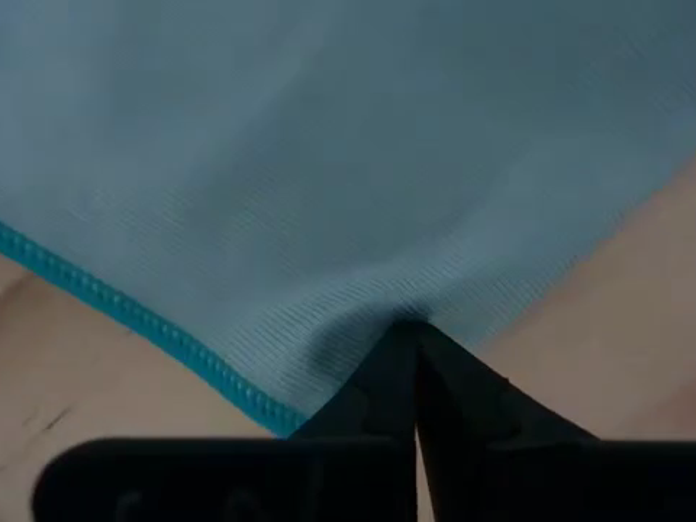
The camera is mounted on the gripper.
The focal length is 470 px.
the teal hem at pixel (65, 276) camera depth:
4.2 in
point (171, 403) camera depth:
4.8 in
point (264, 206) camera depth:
4.1 in
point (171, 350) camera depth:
4.4 in
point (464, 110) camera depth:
3.8 in
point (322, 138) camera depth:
3.9 in
